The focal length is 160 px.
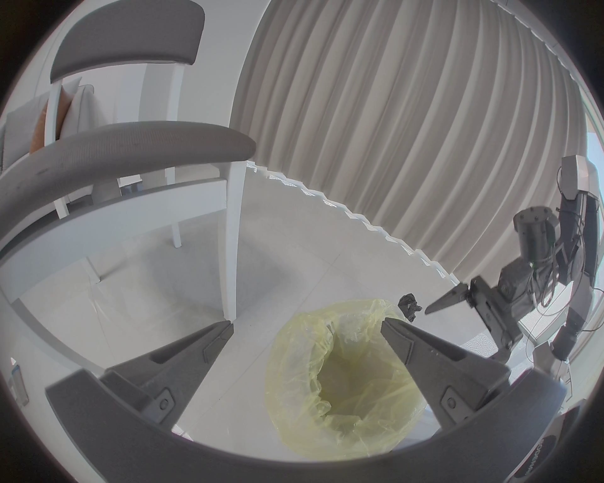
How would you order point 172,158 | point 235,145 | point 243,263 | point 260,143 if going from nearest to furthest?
point 172,158 < point 235,145 < point 243,263 < point 260,143

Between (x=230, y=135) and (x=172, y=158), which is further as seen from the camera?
(x=230, y=135)

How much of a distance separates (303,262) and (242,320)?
36.1cm

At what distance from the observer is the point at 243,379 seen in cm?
31.0

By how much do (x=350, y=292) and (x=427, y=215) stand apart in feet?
3.003

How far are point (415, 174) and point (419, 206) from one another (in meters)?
0.241

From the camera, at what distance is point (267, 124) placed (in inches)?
54.13

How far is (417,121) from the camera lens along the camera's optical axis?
2.673ft

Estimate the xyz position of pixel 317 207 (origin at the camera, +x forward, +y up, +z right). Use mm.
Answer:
(1261, 272, 120)

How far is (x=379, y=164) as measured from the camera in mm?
1084

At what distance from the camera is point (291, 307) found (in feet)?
1.706

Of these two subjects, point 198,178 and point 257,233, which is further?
point 198,178

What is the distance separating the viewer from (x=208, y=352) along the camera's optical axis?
67 millimetres

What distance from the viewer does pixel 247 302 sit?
0.484 metres

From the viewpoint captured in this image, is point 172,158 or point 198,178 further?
point 198,178

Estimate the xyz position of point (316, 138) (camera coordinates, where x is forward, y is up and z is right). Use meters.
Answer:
(1.262, 0.892, 0.124)

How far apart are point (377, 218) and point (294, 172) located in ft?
2.803

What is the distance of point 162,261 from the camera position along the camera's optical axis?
1.566 feet

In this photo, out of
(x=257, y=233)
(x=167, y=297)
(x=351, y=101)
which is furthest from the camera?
(x=351, y=101)

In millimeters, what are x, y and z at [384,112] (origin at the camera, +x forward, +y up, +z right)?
(942, 979, 621)

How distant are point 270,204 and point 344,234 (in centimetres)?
52.6

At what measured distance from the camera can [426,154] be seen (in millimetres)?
885

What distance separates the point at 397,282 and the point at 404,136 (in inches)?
39.98
